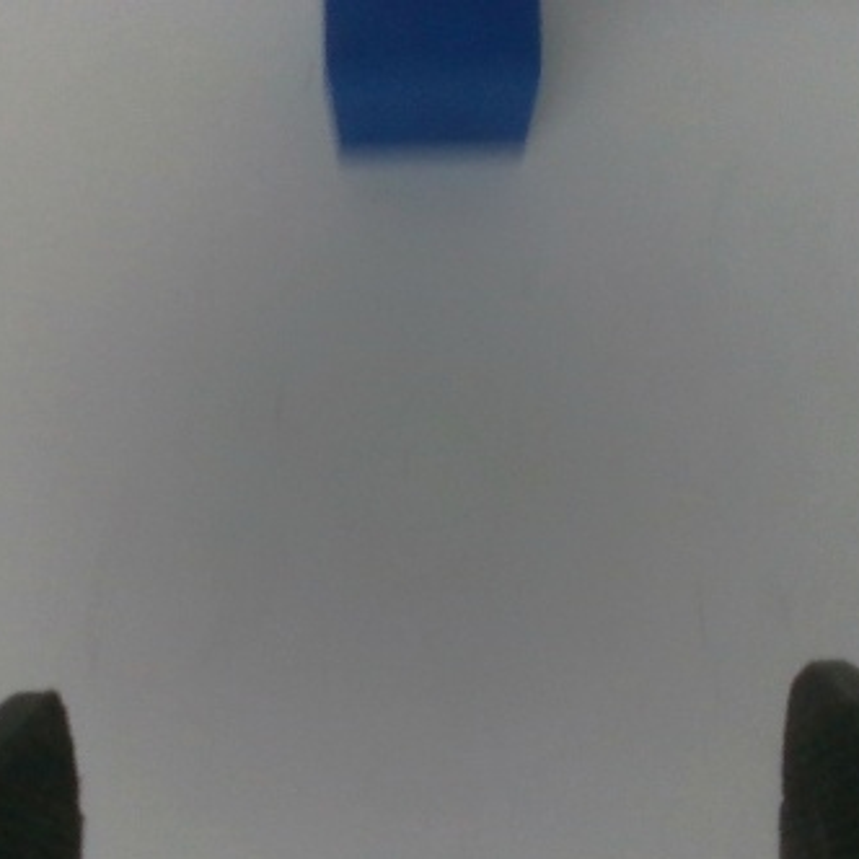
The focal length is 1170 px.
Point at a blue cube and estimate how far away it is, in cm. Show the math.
Pixel: (433, 60)
Edges: (329, 76), (539, 76)
Span in pixels = 539 - 329 = 210 px
Actual span: about 4.7 cm
Depth = focal length * actual span / span in pixels = 1170 * 4.7 / 210 = 26.2 cm
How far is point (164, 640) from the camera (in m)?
0.305
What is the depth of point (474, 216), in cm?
31.3
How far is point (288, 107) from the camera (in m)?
0.317
